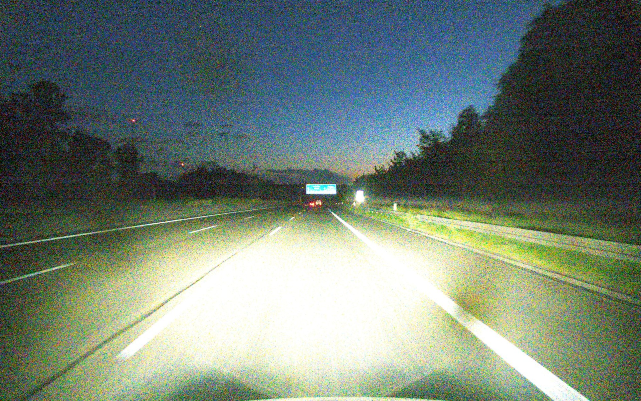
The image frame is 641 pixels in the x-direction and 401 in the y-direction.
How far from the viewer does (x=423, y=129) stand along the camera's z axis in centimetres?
4065

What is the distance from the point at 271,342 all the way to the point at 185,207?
38.1m

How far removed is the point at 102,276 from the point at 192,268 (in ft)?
6.23

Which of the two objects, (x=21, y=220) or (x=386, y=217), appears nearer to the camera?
(x=21, y=220)

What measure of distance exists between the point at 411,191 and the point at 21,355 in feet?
141

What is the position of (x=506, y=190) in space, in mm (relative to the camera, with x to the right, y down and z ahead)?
(7765, -263, 23180)

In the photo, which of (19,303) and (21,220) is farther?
(21,220)

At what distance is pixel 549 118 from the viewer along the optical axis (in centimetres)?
1923

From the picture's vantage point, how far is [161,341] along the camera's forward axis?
567 centimetres

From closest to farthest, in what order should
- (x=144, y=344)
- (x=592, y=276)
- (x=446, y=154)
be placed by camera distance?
1. (x=144, y=344)
2. (x=592, y=276)
3. (x=446, y=154)

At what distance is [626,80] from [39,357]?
1631cm

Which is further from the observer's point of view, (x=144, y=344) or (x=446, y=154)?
(x=446, y=154)

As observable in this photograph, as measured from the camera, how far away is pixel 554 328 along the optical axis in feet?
21.8

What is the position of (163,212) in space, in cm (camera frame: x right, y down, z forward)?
(-1094, 98, 3641)

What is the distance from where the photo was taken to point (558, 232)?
45.6ft

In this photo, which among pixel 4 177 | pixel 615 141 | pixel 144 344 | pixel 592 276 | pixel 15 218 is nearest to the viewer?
pixel 144 344

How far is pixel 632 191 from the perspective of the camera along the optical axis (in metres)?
14.2

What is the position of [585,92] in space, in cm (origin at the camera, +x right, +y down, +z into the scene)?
(897, -346, 1865)

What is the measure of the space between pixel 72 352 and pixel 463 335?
4.16 m

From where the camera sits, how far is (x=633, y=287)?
905cm

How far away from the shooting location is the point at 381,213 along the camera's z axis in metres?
45.8

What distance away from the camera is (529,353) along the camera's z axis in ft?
18.1

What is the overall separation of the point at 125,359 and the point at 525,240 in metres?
12.2
